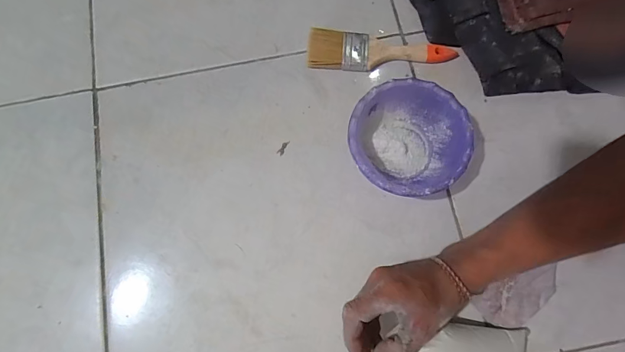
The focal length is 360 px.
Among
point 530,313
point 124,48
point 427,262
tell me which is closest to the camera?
point 427,262

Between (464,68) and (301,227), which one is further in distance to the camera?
(464,68)

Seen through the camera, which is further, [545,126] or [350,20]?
[350,20]

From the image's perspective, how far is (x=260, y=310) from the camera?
0.39 meters

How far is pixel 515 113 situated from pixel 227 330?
422mm

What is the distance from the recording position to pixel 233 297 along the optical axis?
395 millimetres

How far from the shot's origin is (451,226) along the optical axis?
1.333 ft

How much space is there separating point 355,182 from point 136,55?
0.33 metres

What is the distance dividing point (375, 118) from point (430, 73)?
105 millimetres

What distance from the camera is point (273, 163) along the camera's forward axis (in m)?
0.43

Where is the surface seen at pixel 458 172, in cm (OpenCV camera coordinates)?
(14.9, -0.3, 36.8)

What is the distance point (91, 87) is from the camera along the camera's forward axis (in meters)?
0.46

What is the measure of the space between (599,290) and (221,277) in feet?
1.35

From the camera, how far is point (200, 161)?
1.423ft

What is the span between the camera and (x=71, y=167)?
0.44m

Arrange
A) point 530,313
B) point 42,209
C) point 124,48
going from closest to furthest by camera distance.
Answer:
point 530,313 < point 42,209 < point 124,48

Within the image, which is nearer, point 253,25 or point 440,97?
point 440,97

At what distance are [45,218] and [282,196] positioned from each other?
27.8 centimetres

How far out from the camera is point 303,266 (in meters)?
0.40

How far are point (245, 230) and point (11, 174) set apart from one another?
29.4 centimetres

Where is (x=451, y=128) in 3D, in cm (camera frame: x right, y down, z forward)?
(15.6, -5.3, 40.4)

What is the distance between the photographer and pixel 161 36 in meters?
0.48

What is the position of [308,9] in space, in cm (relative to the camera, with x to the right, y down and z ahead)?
(-0.5, -22.7, 49.0)
